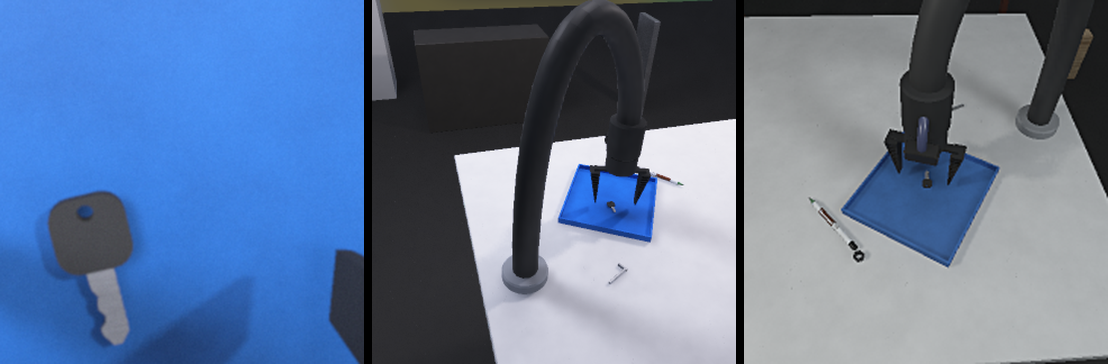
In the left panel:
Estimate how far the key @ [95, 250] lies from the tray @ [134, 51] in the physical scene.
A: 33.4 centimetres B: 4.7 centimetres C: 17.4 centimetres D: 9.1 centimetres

B

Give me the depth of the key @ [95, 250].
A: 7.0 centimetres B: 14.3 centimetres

B

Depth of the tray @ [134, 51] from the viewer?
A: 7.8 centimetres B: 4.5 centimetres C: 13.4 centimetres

C

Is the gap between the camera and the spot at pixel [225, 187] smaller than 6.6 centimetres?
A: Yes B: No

B

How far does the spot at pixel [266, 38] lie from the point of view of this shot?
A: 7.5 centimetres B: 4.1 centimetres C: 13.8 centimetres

C

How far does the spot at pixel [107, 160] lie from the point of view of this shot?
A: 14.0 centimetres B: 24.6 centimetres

A

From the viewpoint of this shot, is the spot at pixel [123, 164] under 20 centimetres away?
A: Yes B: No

A

